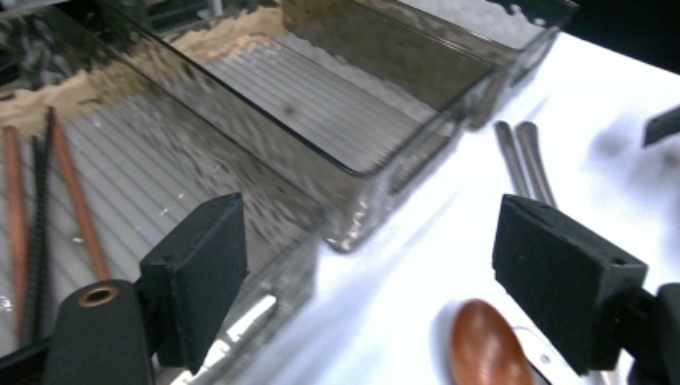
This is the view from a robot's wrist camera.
Between pixel x=387, y=63 and pixel x=276, y=307, the one that lies farther from the camera is pixel x=387, y=63.
How much farther pixel x=568, y=166 is than pixel x=16, y=276 from the camera: 10.6 centimetres.
Measured from the camera, pixel x=504, y=101 is 32.8 centimetres away.
Comparing pixel x=79, y=178 with pixel x=627, y=271, the nearer to the camera is pixel x=627, y=271.
distance from pixel x=504, y=101 to pixel x=568, y=166 is roughly 8.1 centimetres
A string stretched from pixel x=79, y=178 to pixel x=16, y=276 would measure 7.3 centimetres.
